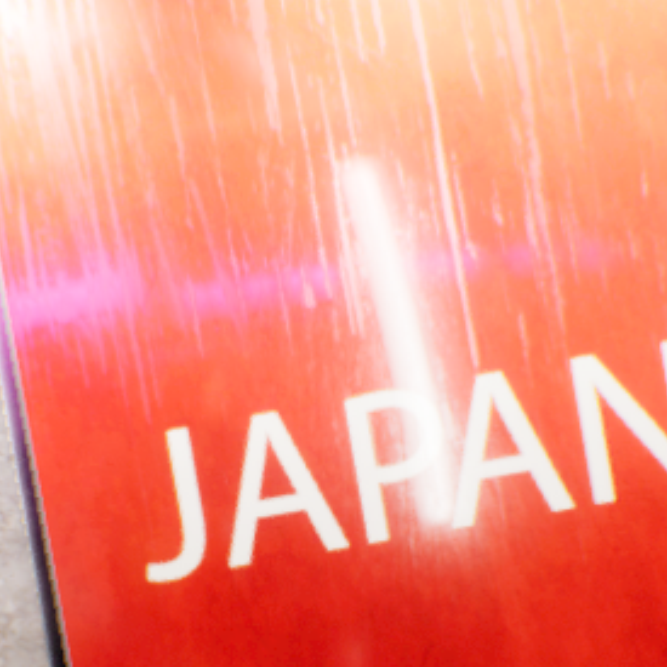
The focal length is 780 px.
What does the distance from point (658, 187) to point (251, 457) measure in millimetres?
1534

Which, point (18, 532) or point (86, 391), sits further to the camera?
point (18, 532)

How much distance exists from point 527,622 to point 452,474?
20.8 inches

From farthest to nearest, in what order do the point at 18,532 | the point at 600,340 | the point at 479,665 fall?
the point at 18,532, the point at 600,340, the point at 479,665

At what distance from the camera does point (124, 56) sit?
2.70 metres

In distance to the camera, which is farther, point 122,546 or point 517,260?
point 517,260

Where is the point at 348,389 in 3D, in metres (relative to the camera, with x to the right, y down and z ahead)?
(0.04, 0.19, 2.51)

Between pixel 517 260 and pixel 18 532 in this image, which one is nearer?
pixel 517 260

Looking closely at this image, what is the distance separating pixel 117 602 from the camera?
7.65 ft

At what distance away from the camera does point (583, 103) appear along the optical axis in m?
2.73

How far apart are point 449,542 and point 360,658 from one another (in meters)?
0.47

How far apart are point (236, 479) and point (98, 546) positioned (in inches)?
19.7

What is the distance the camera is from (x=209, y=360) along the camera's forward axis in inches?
98.8

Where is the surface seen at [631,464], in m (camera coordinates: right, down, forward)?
(0.94, 0.43, 2.50)

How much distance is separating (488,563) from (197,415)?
104cm

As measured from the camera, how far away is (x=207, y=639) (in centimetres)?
232

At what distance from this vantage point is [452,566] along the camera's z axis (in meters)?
2.41

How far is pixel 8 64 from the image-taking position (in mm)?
2679

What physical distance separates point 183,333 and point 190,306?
9 centimetres

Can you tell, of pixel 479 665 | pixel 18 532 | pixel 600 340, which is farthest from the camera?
pixel 18 532

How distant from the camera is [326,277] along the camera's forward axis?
8.47 ft

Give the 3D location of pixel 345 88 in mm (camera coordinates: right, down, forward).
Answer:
(24, -737, 2708)

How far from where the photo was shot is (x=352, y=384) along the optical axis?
8.25 feet
